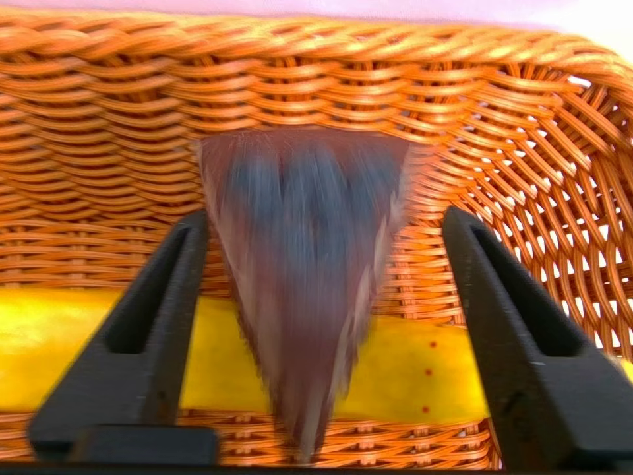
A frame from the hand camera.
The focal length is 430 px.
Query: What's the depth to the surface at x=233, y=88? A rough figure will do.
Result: 0.13 metres or so.
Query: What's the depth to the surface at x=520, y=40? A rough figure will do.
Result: 0.14 metres or so.
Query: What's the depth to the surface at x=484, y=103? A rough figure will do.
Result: 0.15 metres or so.
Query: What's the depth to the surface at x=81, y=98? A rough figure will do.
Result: 0.13 metres or so.
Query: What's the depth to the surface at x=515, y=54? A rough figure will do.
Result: 0.13 metres or so.
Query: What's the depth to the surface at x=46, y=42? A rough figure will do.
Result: 0.11 metres or so.
